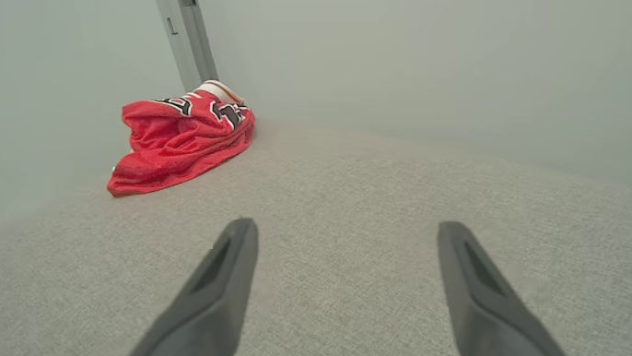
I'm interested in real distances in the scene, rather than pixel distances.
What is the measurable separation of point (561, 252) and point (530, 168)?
148mm

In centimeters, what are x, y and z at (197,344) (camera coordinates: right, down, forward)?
(-2.0, 2.8, 7.6)

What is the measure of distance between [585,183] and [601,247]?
0.11 metres

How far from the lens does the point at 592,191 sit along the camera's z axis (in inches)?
14.30

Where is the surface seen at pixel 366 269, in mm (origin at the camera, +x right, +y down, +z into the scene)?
(35, 63, 309)

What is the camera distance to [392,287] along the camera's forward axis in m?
0.29

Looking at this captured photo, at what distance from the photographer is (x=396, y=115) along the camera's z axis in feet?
2.78

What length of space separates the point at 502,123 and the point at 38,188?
2.789 ft

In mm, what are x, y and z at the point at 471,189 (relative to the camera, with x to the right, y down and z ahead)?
(133, 10, 384)

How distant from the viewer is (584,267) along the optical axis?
0.28m

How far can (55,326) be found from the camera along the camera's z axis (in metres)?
0.33

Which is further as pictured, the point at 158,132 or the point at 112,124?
the point at 112,124

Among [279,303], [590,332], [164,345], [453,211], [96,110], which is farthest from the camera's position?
[96,110]

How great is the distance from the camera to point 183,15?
1.04m

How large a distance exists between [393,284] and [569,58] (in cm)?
49.4

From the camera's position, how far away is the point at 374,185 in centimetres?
41.0

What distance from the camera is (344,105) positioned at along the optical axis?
3.031 ft

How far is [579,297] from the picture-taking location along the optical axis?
0.26 meters

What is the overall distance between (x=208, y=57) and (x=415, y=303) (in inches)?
38.51

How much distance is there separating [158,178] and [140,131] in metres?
0.07

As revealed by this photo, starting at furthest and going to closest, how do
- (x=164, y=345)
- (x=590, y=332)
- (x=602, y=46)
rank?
1. (x=602, y=46)
2. (x=590, y=332)
3. (x=164, y=345)

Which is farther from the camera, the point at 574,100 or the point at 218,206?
the point at 574,100

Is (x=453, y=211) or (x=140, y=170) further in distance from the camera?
(x=140, y=170)
